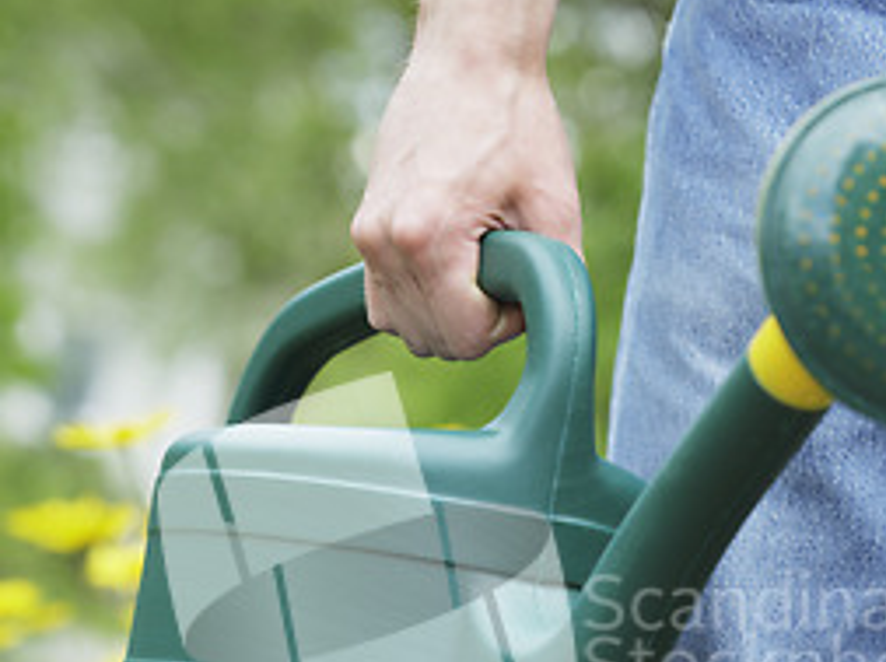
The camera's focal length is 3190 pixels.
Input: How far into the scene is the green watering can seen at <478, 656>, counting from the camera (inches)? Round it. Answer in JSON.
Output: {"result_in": 46}
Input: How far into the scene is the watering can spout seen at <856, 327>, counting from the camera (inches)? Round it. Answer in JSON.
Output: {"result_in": 40}
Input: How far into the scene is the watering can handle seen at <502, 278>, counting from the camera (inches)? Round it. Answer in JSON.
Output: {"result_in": 48}
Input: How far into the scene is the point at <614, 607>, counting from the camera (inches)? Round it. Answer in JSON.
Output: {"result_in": 44}
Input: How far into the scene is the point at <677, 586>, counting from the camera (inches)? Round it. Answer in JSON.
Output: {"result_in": 44}
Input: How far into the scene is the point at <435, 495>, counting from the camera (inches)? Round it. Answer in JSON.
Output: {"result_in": 46}
